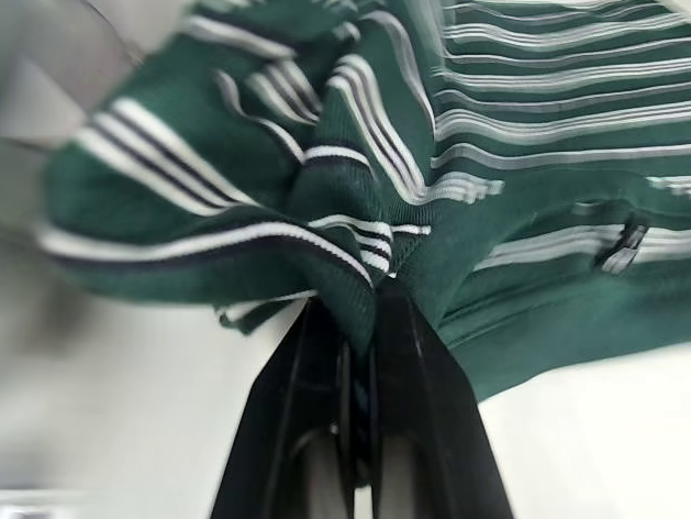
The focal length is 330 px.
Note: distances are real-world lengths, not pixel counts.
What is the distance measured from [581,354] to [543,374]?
0.059 feet

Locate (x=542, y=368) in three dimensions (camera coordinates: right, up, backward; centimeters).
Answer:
(7.8, -4.4, -13.0)

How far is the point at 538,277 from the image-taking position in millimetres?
132

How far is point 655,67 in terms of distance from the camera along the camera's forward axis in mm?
185

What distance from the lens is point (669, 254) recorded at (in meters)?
0.143

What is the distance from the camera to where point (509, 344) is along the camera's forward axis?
12.5 centimetres

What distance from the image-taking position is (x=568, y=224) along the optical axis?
140mm

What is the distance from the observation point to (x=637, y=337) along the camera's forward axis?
0.137 m

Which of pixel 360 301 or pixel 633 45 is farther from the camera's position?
pixel 633 45

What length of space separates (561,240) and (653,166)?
68mm

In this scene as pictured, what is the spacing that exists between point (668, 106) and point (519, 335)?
0.513ft

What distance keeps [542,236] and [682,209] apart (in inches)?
2.91

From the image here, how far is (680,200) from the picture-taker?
148 mm

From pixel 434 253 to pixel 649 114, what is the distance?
155 millimetres

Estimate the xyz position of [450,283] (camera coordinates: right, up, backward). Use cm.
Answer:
(3.7, -0.8, -11.6)

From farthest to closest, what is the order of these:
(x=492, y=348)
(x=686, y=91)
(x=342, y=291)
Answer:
1. (x=686, y=91)
2. (x=492, y=348)
3. (x=342, y=291)

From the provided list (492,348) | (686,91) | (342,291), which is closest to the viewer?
(342,291)

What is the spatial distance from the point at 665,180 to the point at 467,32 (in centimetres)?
12.2

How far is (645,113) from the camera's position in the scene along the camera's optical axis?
171 mm

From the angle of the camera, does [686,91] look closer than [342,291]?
No

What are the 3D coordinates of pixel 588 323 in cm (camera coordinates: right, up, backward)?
(9.9, -2.6, -13.4)

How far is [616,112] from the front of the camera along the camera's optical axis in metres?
0.171

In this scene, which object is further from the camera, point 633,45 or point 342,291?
point 633,45
